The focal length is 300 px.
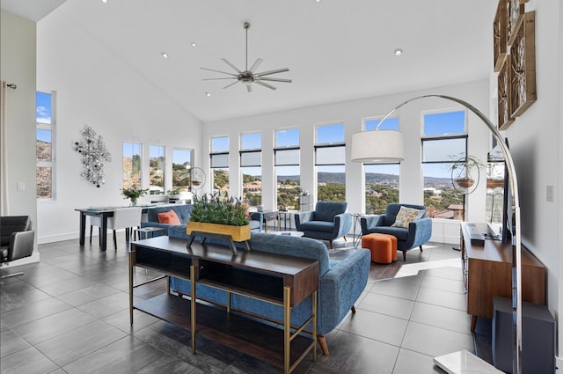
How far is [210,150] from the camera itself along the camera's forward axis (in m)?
9.85

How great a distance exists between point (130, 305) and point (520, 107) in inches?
153

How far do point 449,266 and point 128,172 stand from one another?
7544 mm

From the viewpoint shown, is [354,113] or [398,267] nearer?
[398,267]

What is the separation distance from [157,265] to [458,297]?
3244 mm

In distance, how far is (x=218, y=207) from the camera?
2.49 meters

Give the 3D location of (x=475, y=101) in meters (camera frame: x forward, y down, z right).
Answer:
(5.88, -1.68, 3.82)

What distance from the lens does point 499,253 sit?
265 cm

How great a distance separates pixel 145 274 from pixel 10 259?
5.52 feet

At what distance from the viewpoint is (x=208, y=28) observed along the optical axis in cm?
569

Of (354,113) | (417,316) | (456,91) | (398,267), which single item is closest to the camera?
(417,316)

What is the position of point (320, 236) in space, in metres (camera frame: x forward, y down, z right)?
(6.04, 1.00, 0.79)

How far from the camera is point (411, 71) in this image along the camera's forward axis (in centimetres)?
584

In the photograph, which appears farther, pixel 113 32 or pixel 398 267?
pixel 113 32

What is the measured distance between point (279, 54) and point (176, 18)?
2.05 meters

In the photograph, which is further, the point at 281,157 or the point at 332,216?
the point at 281,157

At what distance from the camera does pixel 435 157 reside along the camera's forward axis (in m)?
6.41

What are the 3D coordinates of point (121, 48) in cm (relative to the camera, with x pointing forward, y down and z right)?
(717, -332, -384)

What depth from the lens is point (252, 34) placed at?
5566 mm

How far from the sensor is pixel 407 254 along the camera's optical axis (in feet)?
17.7

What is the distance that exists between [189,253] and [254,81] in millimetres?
3395

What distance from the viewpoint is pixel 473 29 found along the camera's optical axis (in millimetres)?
4625

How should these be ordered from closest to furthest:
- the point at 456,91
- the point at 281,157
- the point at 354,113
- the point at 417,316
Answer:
the point at 417,316, the point at 456,91, the point at 354,113, the point at 281,157
